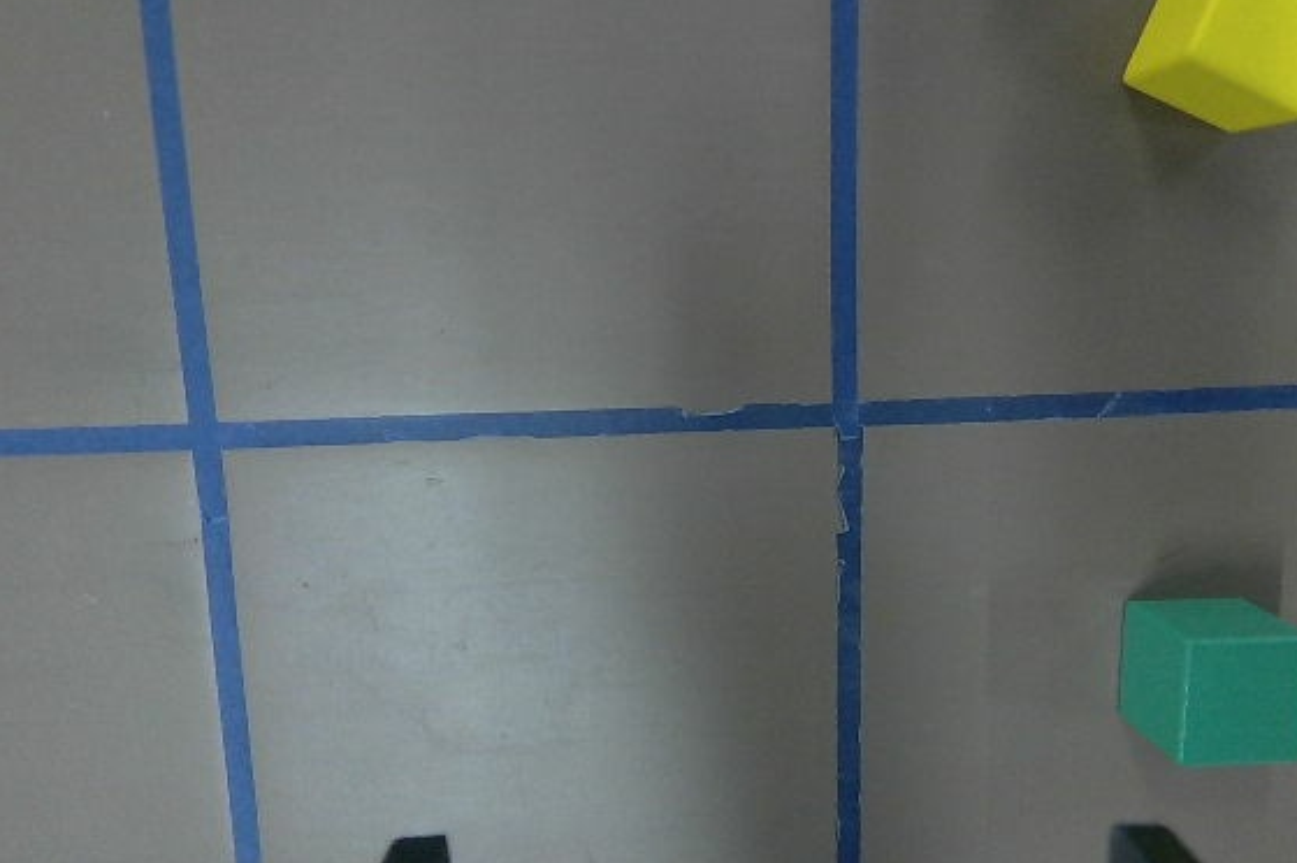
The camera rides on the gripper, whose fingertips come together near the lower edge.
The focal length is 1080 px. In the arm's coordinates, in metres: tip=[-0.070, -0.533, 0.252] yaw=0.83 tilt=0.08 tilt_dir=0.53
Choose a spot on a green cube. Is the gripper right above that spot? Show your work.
Green cube: pixel (1214, 678)
Spot straight below the gripper: (673, 525)
Error right in the image ≈ 0.193 m
Error up in the image ≈ -0.054 m
Image right, in the arm's axes = (cos(yaw), sin(yaw)) = (cos(0.83), sin(0.83)) = (0.675, 0.738)
Image up, in the arm's axes = (-sin(yaw), cos(yaw)) = (-0.738, 0.675)
Move = error right · image right + error up · image up = 0.193 · (0.675, 0.738) + (-0.054) · (-0.738, 0.675) = (0.170, 0.106) m
New position = tip + move = (-0.070, -0.533) + (0.170, 0.106) = (0.100, -0.427) m
Length of the move = √(0.170² + 0.106²) = 0.200 m
Lined up (within 0.02 m)? 0.200 ≥ 0.02, so no
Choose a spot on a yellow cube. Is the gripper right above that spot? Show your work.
Yellow cube: pixel (1251, 22)
Spot straight below the gripper: (673, 525)
Error right in the image ≈ 0.190 m
Error up in the image ≈ 0.172 m
Image right, in the arm's axes = (cos(yaw), sin(yaw)) = (cos(0.83), sin(0.83)) = (0.675, 0.738)
Image up, in the arm's axes = (-sin(yaw), cos(yaw)) = (-0.738, 0.675)
Move = error right · image right + error up · image up = 0.190 · (0.675, 0.738) + 0.172 · (-0.738, 0.675) = (0.001, 0.256) m
New position = tip + move = (-0.070, -0.533) + (0.001, 0.256) = (-0.069, -0.277) m
Length of the move = √(0.001² + 0.256²) = 0.256 m
Lined up (within 0.02 m)? 0.256 ≥ 0.02, so no
